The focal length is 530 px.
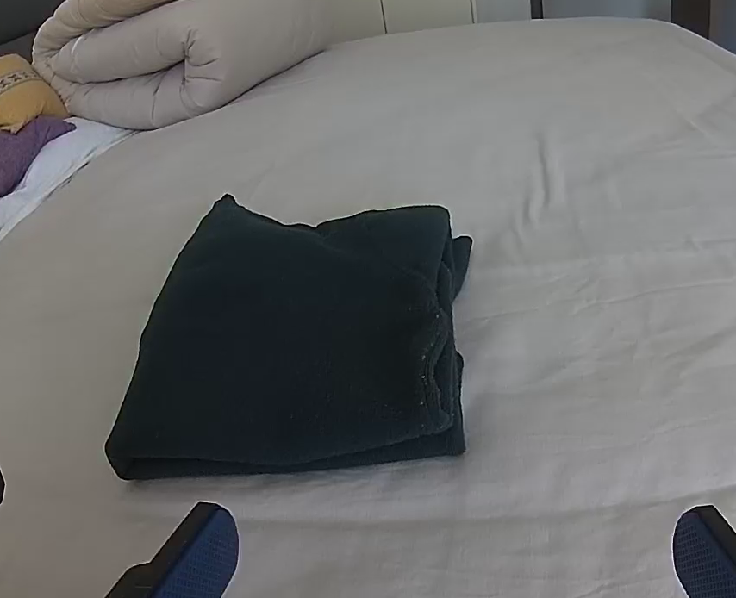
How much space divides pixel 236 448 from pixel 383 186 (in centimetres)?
34.9

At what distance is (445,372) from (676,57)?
0.900m

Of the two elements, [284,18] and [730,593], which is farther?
[284,18]

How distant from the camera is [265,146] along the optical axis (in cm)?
76.5

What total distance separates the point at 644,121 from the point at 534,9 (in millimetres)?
2224

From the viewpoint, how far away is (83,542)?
0.272 meters

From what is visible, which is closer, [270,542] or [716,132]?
[270,542]

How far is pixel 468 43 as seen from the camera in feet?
3.695

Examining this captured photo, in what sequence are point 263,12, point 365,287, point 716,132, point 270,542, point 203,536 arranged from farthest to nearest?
point 263,12
point 716,132
point 365,287
point 270,542
point 203,536

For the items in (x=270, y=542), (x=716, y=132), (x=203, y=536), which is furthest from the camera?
(x=716, y=132)

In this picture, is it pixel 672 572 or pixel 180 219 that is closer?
pixel 672 572

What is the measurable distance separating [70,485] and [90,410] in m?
0.072

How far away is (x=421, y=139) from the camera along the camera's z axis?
0.642 m

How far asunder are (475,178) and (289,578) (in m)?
0.415

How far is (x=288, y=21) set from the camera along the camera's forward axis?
1.222m

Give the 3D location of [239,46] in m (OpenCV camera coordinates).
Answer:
(-0.301, -0.562, 1.074)

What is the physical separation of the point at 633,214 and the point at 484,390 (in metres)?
0.232

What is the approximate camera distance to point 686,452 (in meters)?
0.224

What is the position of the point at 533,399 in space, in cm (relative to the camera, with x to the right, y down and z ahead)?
(9.1, 5.5, 28.2)

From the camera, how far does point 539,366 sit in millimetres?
301

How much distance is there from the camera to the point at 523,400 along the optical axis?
283mm

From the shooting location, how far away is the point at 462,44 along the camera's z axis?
3.679ft

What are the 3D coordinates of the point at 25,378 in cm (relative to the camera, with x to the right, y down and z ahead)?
(-33.8, 6.4, 43.9)
